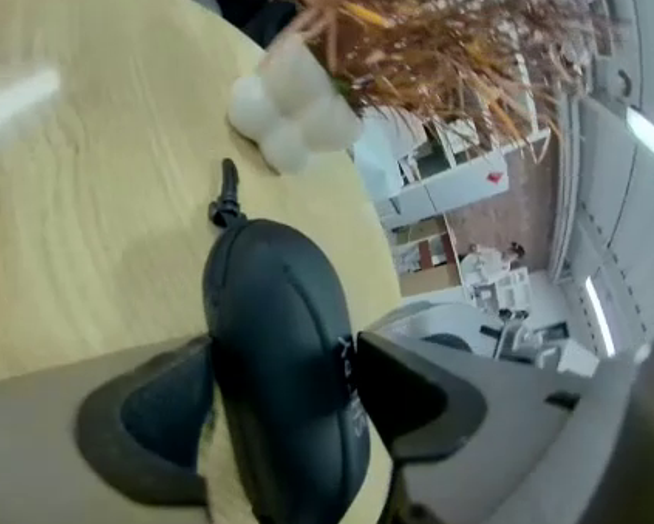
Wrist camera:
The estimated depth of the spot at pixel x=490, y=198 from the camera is 286 cm.
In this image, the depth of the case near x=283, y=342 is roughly 10 cm.
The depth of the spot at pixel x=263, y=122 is 14 cm.
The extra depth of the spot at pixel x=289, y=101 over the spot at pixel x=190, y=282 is 2 cm.
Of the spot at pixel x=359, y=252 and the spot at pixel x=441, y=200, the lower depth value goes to the spot at pixel x=359, y=252.
